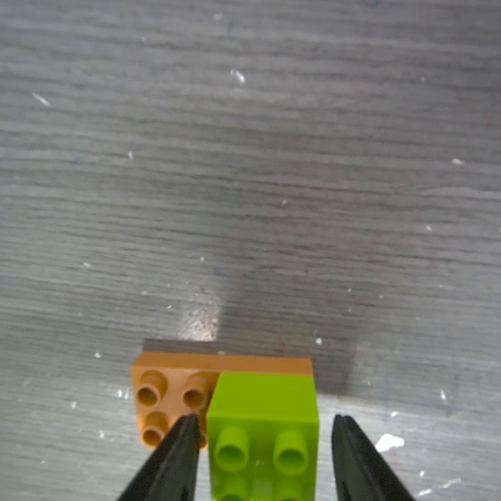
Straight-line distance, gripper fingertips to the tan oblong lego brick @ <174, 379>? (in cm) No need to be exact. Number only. 4
